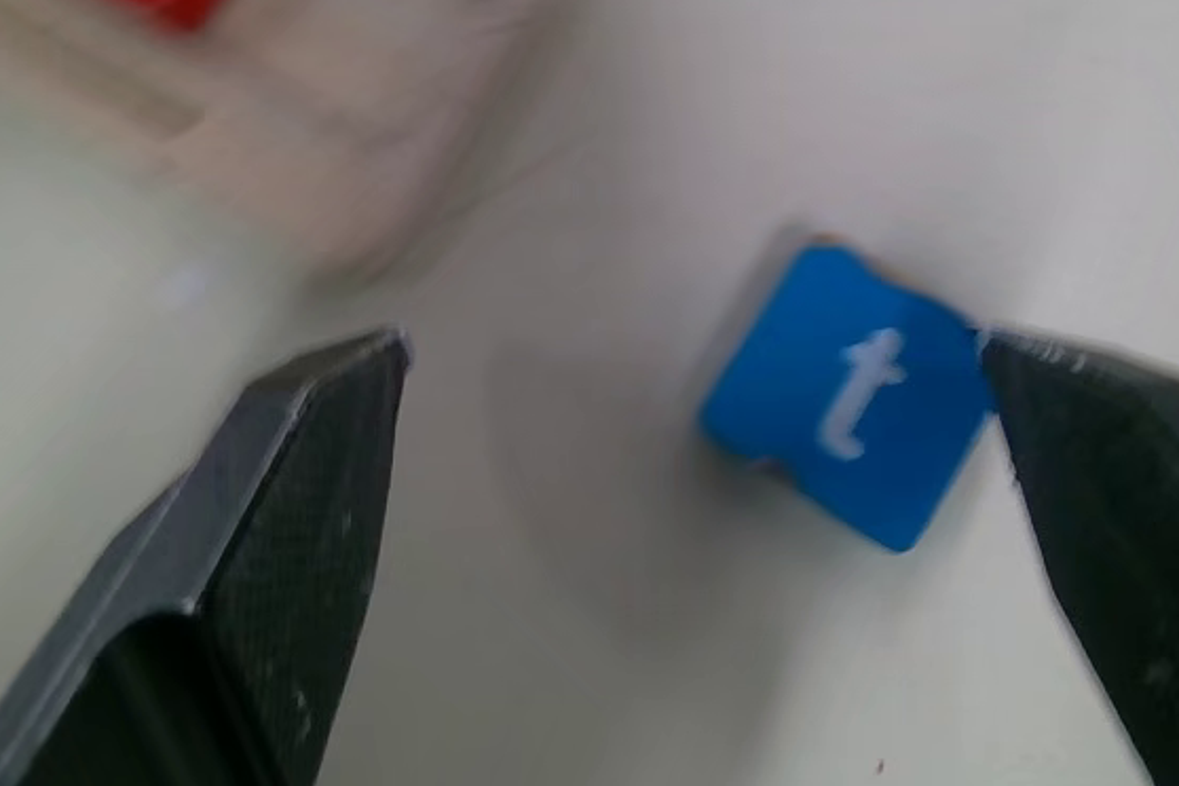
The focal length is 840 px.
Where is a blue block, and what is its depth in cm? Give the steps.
Position in the image: (852, 389)
Opposite edges: (754, 326), (964, 456)
Size in the image = √((964 - 754)² + (456 - 326)²) = 247 px
Actual size ≈ 3.2 cm
Distance from the camera = focal length · actual size / size in the image = 840 · 3.2 / 247 = 10.9 cm
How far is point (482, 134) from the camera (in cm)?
11.7
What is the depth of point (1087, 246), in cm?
11.7
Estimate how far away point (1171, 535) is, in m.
0.067
